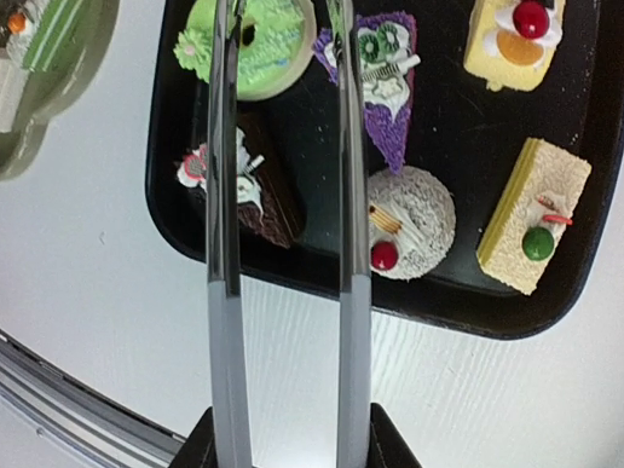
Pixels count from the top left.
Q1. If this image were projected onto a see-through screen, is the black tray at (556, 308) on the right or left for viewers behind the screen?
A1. left

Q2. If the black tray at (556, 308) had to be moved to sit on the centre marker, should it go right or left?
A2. left

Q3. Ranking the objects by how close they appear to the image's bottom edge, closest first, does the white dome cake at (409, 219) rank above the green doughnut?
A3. yes

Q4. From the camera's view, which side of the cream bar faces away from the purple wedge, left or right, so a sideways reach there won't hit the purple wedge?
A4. right

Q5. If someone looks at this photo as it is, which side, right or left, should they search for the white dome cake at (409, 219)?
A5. right

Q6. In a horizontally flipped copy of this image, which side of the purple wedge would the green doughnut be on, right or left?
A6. right

